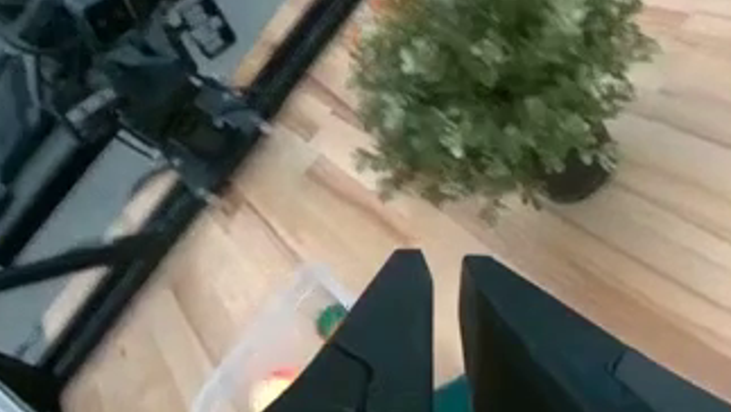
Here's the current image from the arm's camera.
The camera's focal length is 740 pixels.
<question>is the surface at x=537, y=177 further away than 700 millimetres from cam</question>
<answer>no</answer>
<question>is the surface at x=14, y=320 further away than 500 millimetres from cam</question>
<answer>yes</answer>
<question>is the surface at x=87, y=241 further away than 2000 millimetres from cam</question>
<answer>no</answer>
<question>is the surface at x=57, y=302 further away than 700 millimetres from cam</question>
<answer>yes</answer>
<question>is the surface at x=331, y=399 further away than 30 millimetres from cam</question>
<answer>yes</answer>
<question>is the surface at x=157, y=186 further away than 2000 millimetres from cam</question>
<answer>no</answer>
